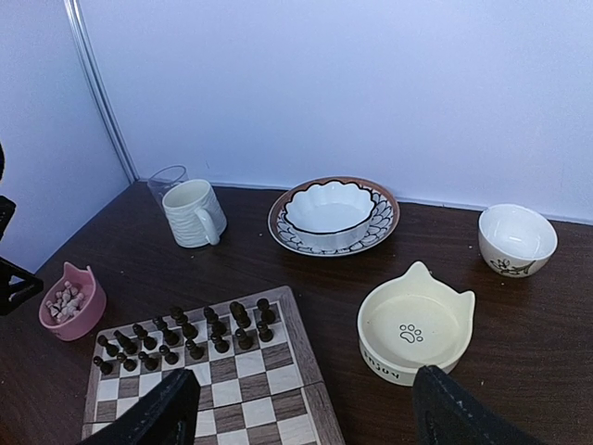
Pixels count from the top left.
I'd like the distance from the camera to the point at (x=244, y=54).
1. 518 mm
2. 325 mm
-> 1. 518 mm
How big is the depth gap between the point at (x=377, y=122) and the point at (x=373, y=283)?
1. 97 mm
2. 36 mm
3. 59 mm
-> 1. 97 mm
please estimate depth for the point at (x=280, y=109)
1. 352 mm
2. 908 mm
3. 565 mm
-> 3. 565 mm
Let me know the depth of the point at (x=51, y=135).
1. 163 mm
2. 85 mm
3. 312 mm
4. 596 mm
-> 4. 596 mm
